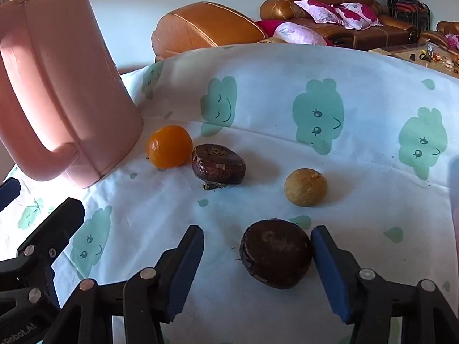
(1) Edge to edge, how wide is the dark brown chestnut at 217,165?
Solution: My estimate is 1.5 in.
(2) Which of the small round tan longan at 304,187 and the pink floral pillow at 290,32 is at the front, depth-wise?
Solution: It's the small round tan longan.
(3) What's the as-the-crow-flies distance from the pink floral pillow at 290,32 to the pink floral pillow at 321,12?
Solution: About 44.3 in apart.
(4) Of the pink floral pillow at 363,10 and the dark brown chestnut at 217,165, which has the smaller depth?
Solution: Pretty sure it's the dark brown chestnut.
